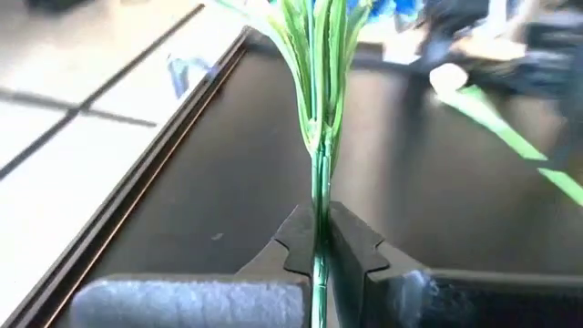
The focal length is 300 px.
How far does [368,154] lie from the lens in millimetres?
406

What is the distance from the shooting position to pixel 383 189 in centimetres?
36.5

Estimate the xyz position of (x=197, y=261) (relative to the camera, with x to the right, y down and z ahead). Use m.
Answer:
(-0.096, 0.094, 0.295)

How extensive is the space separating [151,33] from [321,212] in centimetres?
297.1

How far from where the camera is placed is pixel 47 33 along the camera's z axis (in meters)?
2.450

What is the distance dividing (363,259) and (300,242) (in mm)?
16

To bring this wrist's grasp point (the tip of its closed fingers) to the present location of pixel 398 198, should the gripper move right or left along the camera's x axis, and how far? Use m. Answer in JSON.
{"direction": "right", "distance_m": 0.117}

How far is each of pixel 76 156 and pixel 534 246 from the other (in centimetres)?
185.8

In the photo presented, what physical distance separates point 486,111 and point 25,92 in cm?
252.5

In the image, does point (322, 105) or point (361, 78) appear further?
point (361, 78)

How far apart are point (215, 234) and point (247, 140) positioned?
0.493 ft

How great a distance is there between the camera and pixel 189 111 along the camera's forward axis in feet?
1.431

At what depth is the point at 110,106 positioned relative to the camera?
71.94 inches

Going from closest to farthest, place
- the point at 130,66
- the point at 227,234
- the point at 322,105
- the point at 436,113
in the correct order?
the point at 322,105
the point at 227,234
the point at 436,113
the point at 130,66

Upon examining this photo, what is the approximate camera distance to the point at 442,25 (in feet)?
1.584

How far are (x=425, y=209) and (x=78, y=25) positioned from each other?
329.9cm

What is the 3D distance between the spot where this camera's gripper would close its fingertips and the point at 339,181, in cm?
26.6

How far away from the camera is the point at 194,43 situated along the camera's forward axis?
7.951 feet

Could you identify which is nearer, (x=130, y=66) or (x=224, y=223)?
(x=224, y=223)

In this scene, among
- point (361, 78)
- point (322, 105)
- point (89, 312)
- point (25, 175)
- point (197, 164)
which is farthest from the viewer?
point (25, 175)

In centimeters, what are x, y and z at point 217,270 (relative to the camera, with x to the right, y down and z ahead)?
(-7.5, 10.2, 29.0)

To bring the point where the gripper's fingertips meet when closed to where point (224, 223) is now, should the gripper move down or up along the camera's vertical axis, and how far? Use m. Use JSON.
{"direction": "down", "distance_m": 0.044}

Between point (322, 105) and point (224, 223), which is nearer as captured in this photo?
point (322, 105)

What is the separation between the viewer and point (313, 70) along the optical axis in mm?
92

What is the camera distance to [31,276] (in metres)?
0.263

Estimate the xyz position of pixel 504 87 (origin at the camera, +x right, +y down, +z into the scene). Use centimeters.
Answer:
(38.2, -14.3, 53.0)

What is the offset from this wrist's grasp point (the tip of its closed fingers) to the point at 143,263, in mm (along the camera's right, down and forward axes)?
(-159, 77, 181)
